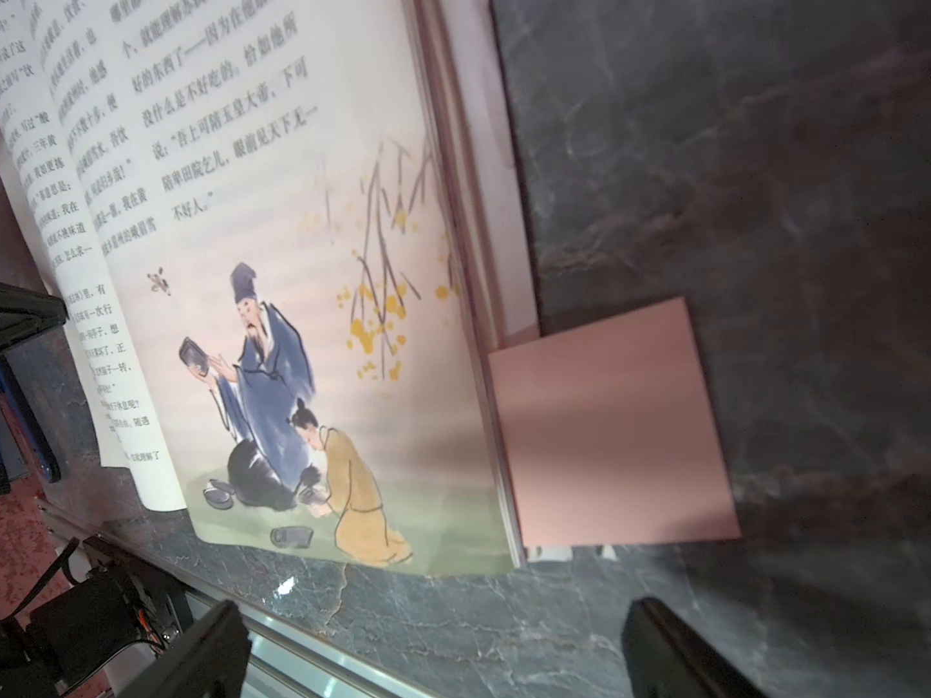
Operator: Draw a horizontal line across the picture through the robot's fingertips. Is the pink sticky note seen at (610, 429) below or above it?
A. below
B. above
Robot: B.
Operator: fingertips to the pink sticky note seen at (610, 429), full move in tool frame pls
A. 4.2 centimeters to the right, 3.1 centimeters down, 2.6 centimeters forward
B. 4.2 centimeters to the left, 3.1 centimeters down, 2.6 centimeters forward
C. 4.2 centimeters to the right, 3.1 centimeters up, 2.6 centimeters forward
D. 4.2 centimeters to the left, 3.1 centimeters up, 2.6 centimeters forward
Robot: C.
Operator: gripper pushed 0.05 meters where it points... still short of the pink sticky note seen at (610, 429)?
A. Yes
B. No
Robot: B.
